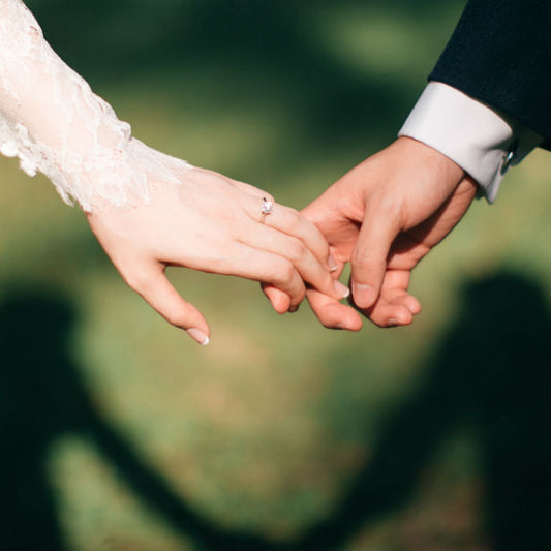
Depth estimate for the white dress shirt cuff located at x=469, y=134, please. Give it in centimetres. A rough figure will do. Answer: The white dress shirt cuff located at x=469, y=134 appears at a camera distance of 66cm.
